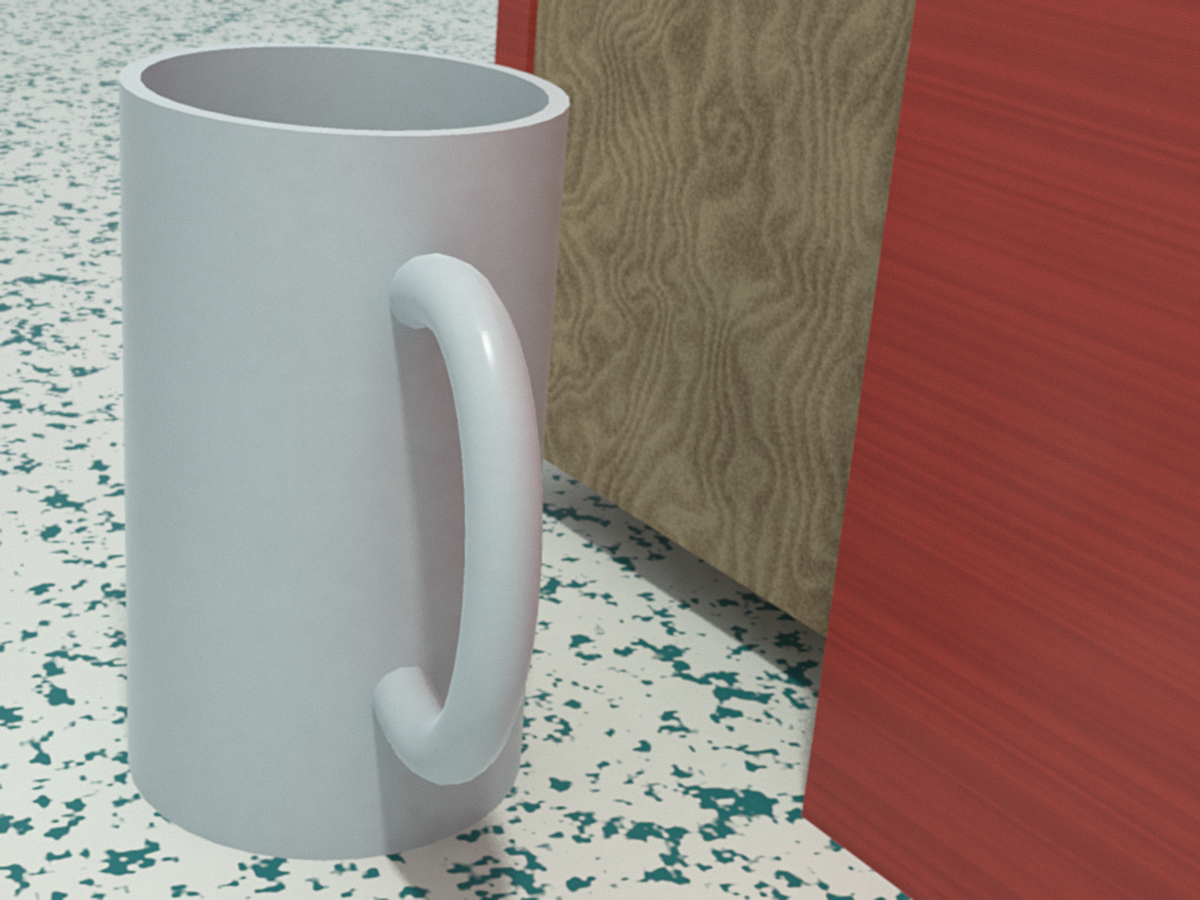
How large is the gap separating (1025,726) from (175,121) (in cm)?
14.5

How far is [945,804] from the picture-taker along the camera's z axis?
28.5 cm

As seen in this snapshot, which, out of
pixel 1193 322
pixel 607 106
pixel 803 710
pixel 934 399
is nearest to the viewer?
pixel 1193 322

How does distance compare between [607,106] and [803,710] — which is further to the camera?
[607,106]

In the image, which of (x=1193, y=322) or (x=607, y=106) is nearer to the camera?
(x=1193, y=322)

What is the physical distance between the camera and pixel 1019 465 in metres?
0.262

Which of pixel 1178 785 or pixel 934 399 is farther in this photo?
pixel 934 399

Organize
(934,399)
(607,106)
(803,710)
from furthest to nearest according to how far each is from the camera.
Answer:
(607,106)
(803,710)
(934,399)

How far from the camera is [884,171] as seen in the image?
31.0 cm

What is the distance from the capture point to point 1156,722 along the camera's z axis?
9.80 inches

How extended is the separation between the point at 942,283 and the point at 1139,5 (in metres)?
0.050

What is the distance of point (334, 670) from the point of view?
27.9 cm

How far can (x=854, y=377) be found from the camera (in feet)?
1.063

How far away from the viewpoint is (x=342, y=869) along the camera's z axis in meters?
0.289

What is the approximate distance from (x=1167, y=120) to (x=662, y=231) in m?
0.142

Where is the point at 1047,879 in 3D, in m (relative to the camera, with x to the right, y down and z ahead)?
(0.064, 0.061, 0.270)

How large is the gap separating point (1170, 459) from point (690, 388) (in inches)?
5.31

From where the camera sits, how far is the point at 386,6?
105.3cm

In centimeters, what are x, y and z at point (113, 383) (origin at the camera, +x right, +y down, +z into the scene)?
(-12.2, -1.7, 47.4)

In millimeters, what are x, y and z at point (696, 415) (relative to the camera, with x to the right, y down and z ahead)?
(19, -7, 362)

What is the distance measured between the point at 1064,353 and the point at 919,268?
0.029 meters

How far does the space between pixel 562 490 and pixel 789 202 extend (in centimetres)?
12.3

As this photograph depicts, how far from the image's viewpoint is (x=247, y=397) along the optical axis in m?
0.264
